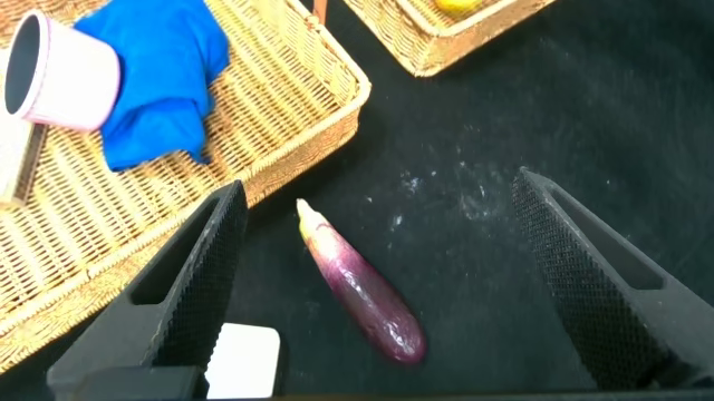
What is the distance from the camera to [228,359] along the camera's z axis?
27.9 cm

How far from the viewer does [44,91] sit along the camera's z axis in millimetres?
264

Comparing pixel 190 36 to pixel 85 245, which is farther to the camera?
pixel 190 36

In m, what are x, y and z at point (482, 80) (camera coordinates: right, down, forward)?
(0.163, -0.146, 0.441)

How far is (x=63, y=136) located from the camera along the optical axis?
333mm

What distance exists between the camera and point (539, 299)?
35.3 cm

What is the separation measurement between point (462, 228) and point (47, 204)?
38.4 cm

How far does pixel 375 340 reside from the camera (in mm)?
290

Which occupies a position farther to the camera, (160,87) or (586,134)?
(586,134)

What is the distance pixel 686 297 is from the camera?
7.3 cm

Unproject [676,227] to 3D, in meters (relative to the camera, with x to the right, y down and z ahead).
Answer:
(0.370, 0.033, 0.405)

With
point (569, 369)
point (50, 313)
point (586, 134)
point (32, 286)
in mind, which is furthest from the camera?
point (586, 134)

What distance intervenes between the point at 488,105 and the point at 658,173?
221 millimetres

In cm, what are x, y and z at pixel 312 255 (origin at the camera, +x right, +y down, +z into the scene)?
(-3.5, 5.3, 33.6)

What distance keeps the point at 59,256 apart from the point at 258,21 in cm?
30.8

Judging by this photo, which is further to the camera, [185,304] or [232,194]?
[232,194]

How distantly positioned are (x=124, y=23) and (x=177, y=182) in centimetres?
15.2

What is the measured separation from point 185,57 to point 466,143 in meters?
0.299

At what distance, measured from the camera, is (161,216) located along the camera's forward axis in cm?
32.2

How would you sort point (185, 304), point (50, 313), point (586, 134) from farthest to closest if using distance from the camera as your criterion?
1. point (586, 134)
2. point (50, 313)
3. point (185, 304)

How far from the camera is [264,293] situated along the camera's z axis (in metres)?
0.320

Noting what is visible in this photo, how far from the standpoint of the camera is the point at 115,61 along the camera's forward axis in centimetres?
30.4

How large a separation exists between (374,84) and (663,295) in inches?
14.88
